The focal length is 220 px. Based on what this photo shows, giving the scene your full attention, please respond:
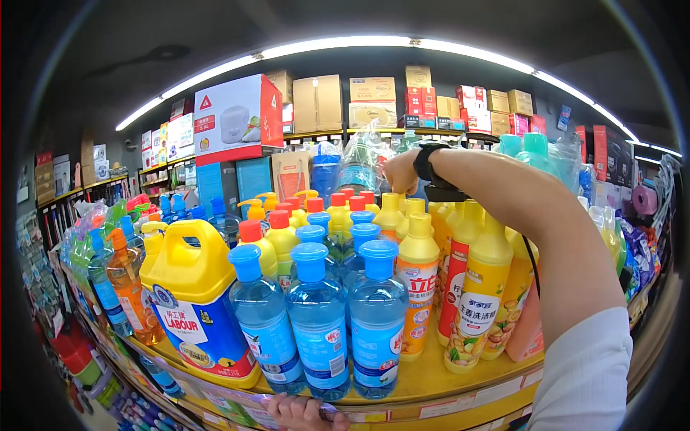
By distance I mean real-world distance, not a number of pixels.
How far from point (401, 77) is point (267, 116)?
76.51 inches

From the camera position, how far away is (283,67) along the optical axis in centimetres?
167.6

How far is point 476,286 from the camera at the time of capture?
0.722 feet

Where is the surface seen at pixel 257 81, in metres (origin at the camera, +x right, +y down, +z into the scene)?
(-0.295, -0.438, 0.536)

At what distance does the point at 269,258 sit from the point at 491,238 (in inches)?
10.47

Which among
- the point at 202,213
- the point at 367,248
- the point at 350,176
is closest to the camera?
the point at 367,248

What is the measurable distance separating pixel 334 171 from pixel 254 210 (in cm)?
31.9

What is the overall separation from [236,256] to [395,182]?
10.52 inches

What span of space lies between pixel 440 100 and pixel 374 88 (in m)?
0.819

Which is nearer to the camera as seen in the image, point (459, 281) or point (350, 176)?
point (459, 281)

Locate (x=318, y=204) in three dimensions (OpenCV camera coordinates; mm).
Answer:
(-58, -32, 375)

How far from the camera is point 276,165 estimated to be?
66.2cm

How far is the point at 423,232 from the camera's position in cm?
25.0

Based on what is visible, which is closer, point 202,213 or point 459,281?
point 459,281

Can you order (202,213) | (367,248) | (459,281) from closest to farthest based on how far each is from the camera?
(367,248) < (459,281) < (202,213)

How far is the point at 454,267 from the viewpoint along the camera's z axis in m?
0.287

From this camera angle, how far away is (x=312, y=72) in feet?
5.821

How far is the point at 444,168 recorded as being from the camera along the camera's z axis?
0.798ft

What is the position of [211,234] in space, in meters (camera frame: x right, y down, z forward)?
(-0.159, 0.014, 0.212)

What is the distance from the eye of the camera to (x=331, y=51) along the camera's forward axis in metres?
1.540

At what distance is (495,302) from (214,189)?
2.392 feet

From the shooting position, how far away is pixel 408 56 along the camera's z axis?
1.681 meters

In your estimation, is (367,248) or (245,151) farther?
(245,151)
